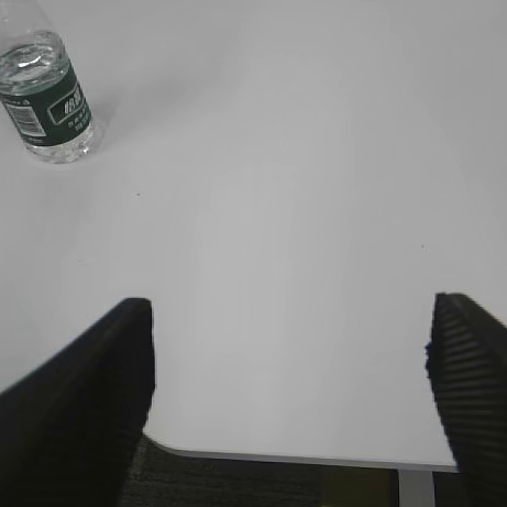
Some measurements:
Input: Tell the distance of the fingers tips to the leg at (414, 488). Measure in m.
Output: 0.305 metres.
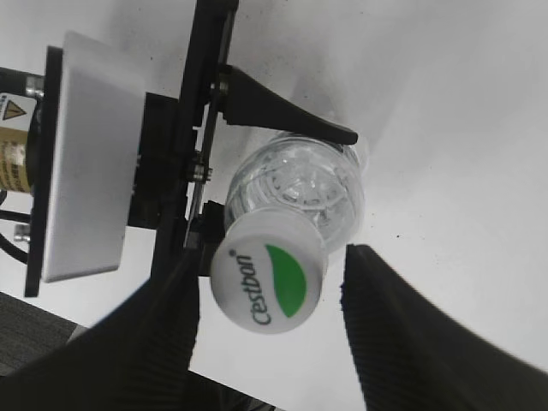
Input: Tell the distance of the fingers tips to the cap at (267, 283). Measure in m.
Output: 0.016 metres.
